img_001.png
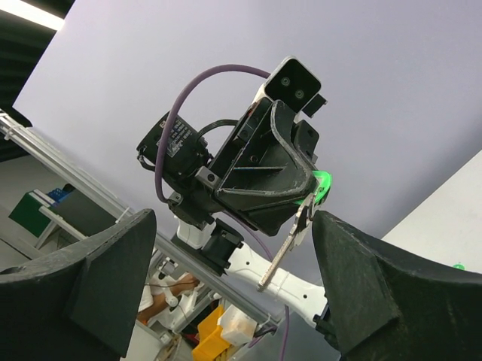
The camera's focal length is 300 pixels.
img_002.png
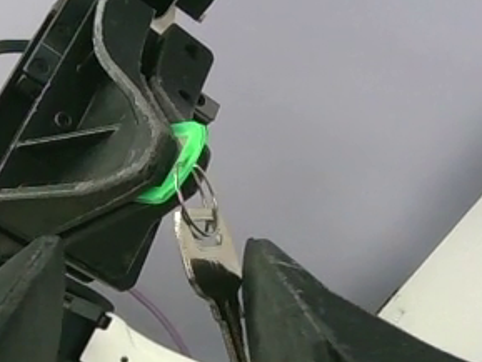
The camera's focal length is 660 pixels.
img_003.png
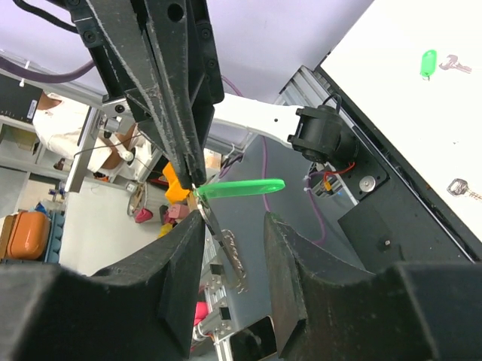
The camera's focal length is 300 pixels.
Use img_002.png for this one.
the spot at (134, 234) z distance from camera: 0.191m
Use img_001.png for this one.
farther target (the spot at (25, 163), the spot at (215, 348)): the spot at (25, 163)
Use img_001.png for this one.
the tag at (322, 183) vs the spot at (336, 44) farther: the spot at (336, 44)
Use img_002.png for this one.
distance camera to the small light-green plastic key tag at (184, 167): 0.149m
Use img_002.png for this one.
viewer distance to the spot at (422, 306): 0.749m
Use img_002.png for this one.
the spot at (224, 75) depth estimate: 0.734m
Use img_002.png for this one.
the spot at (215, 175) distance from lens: 0.769m
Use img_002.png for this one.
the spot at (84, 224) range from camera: 0.183m
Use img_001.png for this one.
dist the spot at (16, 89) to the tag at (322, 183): 3.451m
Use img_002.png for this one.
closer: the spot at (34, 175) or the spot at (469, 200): the spot at (34, 175)
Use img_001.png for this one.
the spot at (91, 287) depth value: 0.085m
